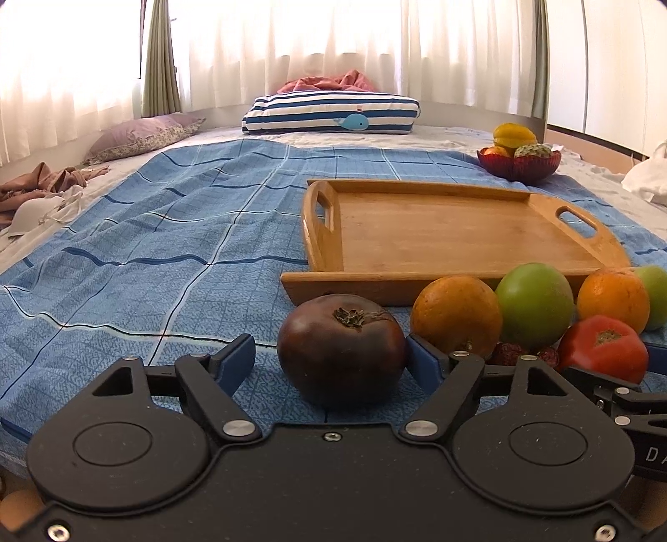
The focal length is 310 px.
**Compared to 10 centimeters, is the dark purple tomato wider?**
No.

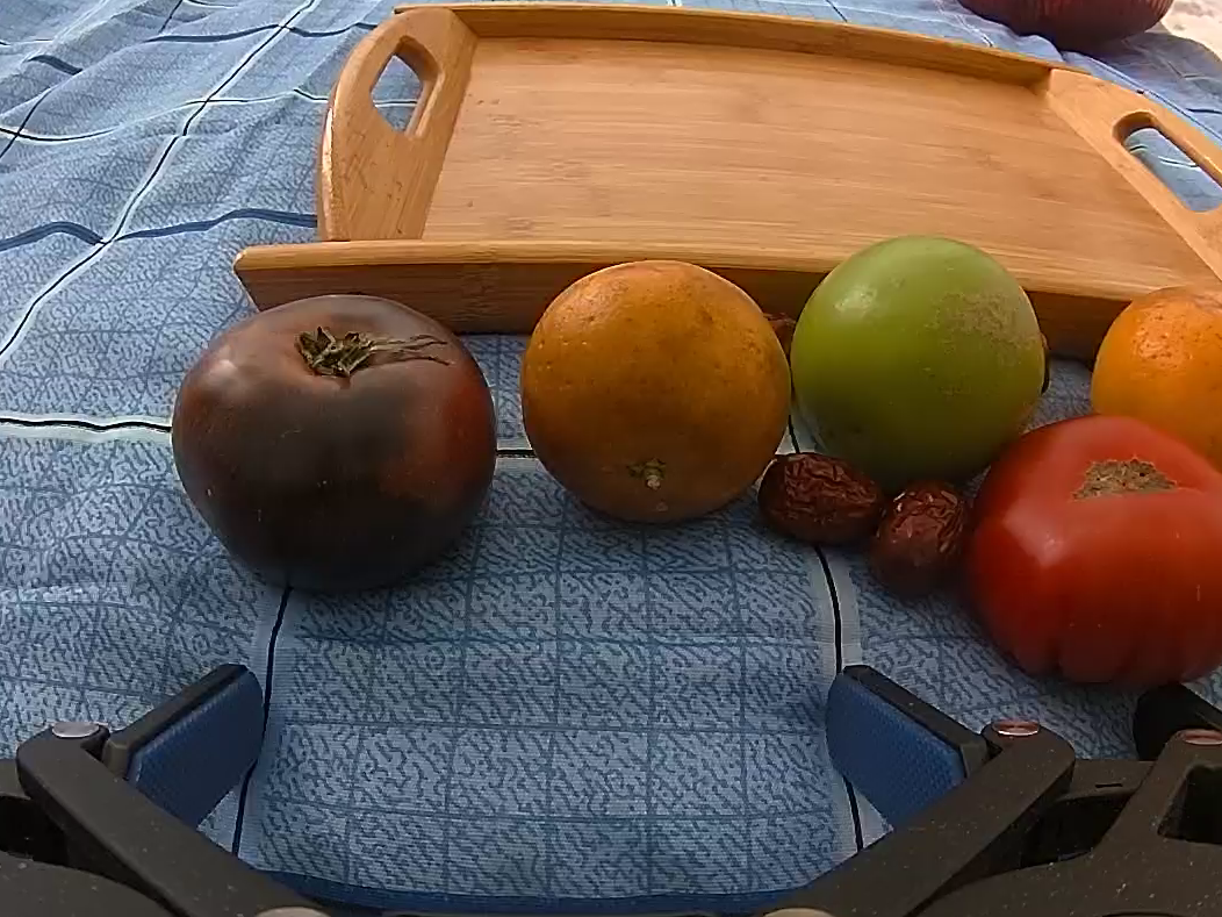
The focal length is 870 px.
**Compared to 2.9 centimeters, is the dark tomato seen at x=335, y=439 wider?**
Yes.

